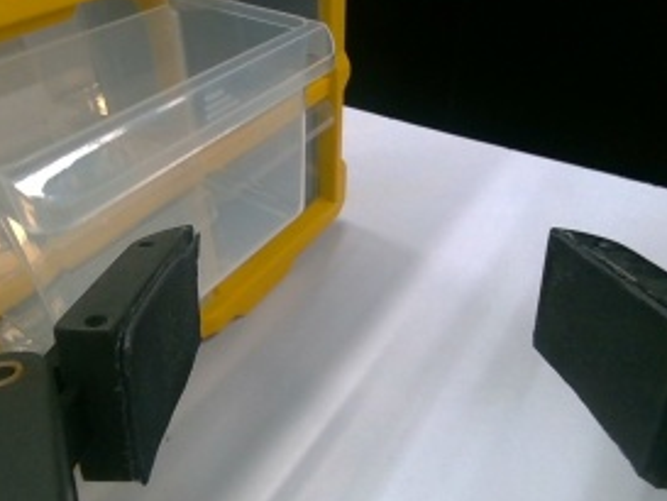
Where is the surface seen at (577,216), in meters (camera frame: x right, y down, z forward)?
(0.192, -0.027, 0.423)

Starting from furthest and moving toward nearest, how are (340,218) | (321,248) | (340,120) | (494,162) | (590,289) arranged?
(494,162)
(340,218)
(321,248)
(340,120)
(590,289)

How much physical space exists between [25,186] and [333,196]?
0.296m

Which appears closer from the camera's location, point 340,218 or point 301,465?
point 301,465

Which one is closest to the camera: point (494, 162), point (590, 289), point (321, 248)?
point (590, 289)

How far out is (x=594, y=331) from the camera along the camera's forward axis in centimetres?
8.9

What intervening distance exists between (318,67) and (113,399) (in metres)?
0.138

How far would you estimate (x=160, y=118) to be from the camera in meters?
0.133

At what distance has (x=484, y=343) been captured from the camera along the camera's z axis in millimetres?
327

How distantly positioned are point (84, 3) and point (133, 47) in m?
0.022

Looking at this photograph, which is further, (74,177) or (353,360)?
(353,360)

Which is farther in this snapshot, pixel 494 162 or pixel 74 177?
pixel 494 162

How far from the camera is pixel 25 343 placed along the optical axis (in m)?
0.200

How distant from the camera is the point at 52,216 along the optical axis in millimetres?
115

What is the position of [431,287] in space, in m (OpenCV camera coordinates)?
(0.066, 0.025, 0.364)

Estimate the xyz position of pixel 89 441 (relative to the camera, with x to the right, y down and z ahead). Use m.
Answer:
(-0.034, 0.026, 0.071)

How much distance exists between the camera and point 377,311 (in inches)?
13.65

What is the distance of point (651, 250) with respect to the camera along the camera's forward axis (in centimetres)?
39.0

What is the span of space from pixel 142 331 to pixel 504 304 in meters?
0.311

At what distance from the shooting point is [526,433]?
0.923 feet

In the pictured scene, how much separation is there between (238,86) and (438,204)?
306mm

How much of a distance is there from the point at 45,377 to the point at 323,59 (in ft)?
0.472

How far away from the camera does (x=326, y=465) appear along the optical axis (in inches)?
10.50
